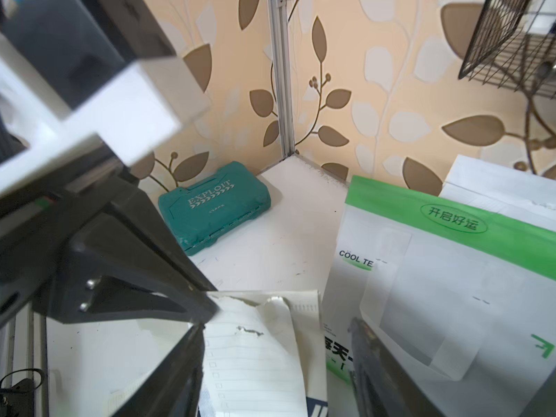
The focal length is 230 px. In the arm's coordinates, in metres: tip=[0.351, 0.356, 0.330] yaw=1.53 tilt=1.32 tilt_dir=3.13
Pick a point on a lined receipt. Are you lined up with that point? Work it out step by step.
Lined receipt: pixel (256, 393)
Where the gripper would land if it went straight down: (293, 404)
Offset right in the picture ≈ -0.026 m
Offset up in the picture ≈ 0.006 m
Picture right, in the arm's axes = (cos(yaw), sin(yaw)) = (cos(1.53), sin(1.53)) = (0.041, 0.999)
Picture up, in the arm's axes = (-sin(yaw), cos(yaw)) = (-0.999, 0.041)
Move = offset right × picture right + offset up × picture up = -0.026 × (0.041, 0.999) + 0.006 × (-0.999, 0.041) = (-0.007, -0.026) m
Goal = tip + move = (0.351, 0.356) + (-0.007, -0.026) = (0.344, 0.330) m
Length of the move = √((-0.007)² + (-0.026)²) = 0.027 m
Lined up (within 0.02 m)? 0.027 ≥ 0.02, so no
